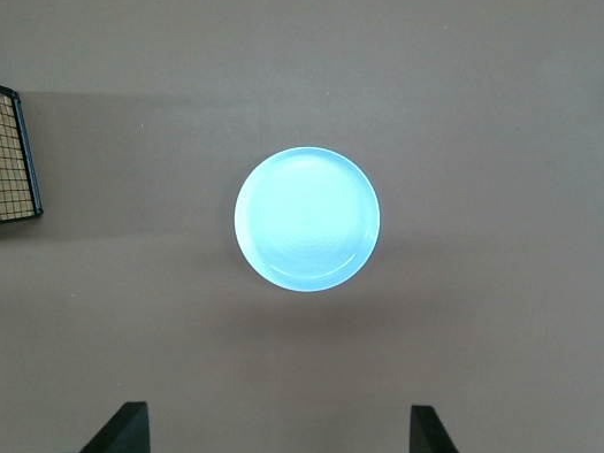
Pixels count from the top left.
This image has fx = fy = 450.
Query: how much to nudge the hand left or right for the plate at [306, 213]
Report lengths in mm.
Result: 6 mm right
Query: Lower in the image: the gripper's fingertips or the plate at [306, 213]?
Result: the gripper's fingertips
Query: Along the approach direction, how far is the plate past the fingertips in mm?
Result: ~428 mm
